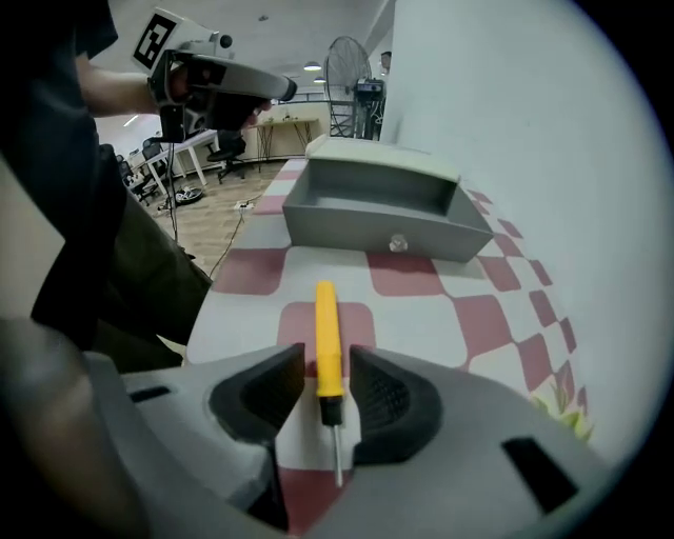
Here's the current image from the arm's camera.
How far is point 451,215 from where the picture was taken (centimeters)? 21 cm
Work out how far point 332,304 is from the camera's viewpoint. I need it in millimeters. 135 mm
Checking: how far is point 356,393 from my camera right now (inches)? 4 in
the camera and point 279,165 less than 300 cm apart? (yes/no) yes
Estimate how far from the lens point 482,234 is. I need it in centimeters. 14 cm
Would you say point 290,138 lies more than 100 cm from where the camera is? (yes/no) yes
